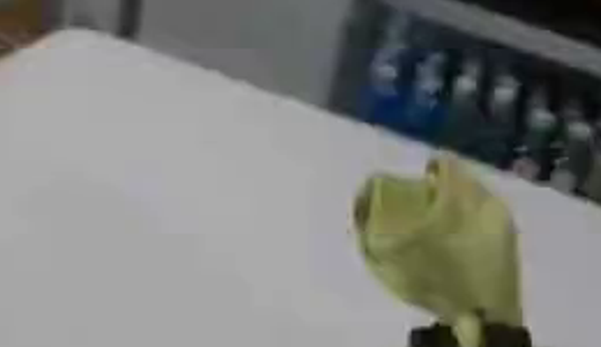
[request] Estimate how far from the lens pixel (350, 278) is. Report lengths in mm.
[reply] 473 mm
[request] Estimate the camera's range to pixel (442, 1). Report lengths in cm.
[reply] 127.1 cm
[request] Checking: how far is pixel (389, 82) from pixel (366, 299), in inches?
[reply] 37.5 in
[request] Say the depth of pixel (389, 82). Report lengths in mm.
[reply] 1373 mm
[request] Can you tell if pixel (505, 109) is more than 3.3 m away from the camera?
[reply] No
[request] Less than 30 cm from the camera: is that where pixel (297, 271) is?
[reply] No
